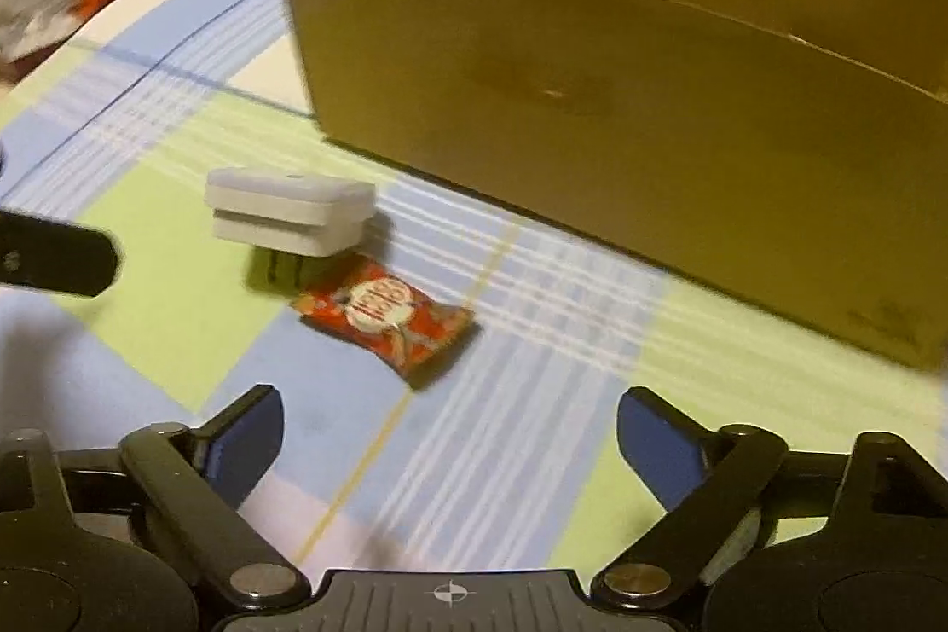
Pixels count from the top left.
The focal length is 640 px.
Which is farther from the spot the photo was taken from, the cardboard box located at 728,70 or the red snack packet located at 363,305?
the red snack packet
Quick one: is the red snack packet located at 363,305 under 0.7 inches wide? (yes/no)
no
